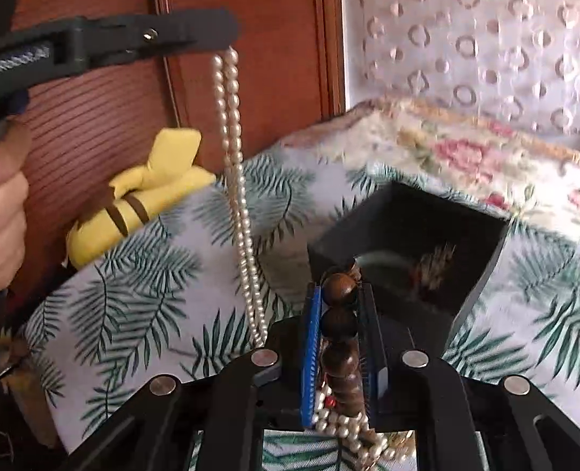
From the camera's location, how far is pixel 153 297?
317 millimetres

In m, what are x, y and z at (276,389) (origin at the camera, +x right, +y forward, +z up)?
(-0.004, 0.075, -0.037)

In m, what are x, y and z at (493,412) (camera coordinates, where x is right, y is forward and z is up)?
(0.046, 0.059, -0.044)

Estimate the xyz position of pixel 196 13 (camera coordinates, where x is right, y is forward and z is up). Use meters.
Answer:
(-0.041, 0.106, 0.087)

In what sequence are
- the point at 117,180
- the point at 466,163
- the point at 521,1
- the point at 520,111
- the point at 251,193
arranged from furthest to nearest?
1. the point at 520,111
2. the point at 521,1
3. the point at 466,163
4. the point at 117,180
5. the point at 251,193

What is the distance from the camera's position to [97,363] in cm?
25.9

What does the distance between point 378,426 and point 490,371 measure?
0.190 m

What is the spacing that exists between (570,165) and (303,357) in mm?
1311

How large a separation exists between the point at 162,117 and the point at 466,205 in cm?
89.0

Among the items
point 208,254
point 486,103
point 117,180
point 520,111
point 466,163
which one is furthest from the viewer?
point 486,103

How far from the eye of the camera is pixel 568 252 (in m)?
0.261

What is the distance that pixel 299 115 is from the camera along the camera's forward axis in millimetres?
1302

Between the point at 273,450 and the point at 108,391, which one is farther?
the point at 108,391

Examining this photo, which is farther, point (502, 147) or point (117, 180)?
point (502, 147)

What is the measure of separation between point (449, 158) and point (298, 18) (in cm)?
78.1

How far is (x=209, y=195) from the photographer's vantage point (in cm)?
45.5

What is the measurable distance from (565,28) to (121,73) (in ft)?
6.802

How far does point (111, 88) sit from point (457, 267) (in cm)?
89.9

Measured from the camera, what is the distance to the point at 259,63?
1.047m

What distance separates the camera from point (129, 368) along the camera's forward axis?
25.3 cm

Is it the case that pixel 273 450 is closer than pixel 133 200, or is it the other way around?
pixel 273 450

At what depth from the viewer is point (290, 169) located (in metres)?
0.479

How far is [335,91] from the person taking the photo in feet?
4.751
